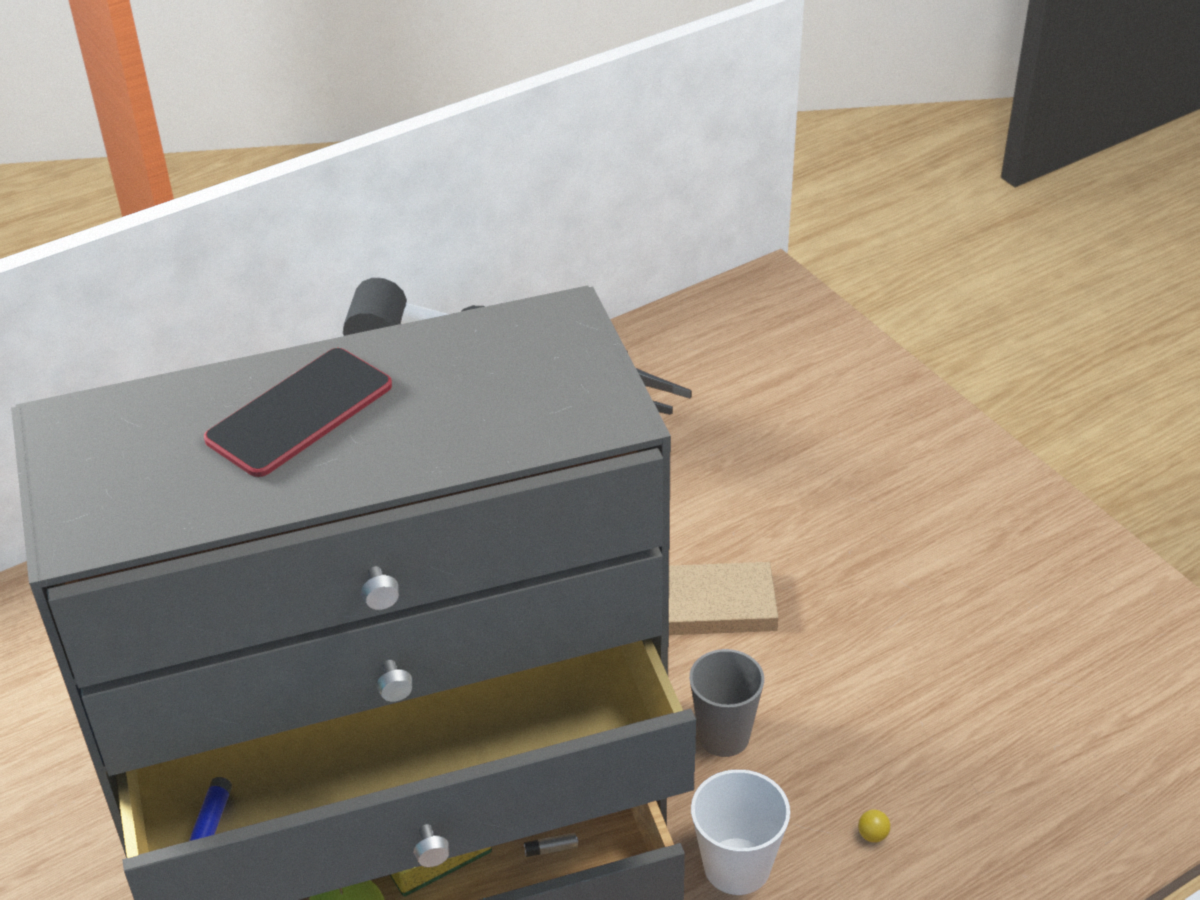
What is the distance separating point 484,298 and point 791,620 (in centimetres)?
56.5

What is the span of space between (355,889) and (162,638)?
40.0cm

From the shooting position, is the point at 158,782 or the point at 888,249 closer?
the point at 158,782

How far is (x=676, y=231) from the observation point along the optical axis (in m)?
2.253

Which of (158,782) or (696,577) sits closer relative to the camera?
(158,782)

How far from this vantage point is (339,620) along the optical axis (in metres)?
1.316

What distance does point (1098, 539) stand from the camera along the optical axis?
1.968m

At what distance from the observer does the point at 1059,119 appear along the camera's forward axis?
13.008 feet

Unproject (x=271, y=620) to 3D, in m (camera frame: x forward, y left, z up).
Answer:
(1.294, 0.244, -0.126)

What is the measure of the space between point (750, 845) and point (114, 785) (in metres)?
0.607

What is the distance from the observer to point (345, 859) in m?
1.372

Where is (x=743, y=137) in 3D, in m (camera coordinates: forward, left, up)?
(2.221, -0.183, 0.398)

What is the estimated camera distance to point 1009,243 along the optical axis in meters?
3.870

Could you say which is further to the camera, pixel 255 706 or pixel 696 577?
pixel 696 577

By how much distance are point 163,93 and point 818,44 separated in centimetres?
155.5

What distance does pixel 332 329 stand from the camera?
2029 millimetres

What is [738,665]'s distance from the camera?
1.743 m

